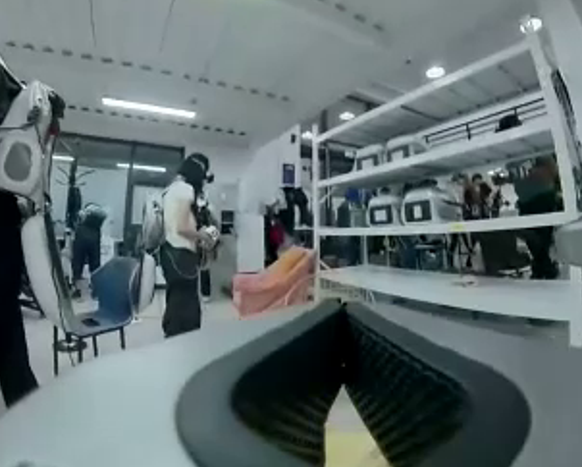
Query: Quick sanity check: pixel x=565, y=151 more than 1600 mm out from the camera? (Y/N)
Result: N
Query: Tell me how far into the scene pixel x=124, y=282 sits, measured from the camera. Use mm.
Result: about 1935 mm
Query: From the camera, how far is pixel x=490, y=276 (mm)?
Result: about 1917 mm
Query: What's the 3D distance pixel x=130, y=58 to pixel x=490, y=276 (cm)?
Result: about 424.4 cm
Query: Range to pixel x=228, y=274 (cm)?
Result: about 522.2 cm
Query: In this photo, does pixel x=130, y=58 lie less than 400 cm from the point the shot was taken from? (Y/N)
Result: Y
